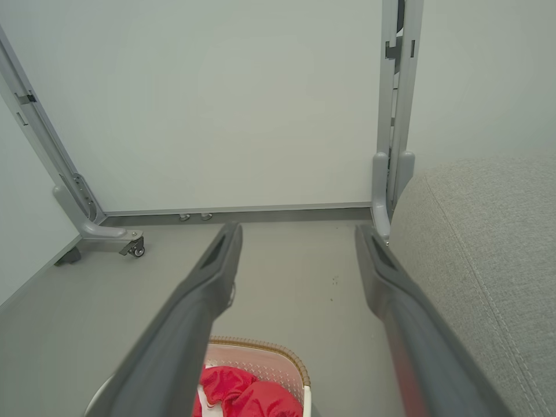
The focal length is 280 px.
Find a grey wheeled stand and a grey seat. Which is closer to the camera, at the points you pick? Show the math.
Grey wheeled stand: at (93, 232), depth ~ 88.5 cm
Grey seat: at (526, 232), depth ~ 29.6 cm
Compare the depths: 29.6 < 88.5
Closer: grey seat
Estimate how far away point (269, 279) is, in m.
0.757
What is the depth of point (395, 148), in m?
0.757
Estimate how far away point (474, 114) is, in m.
0.683
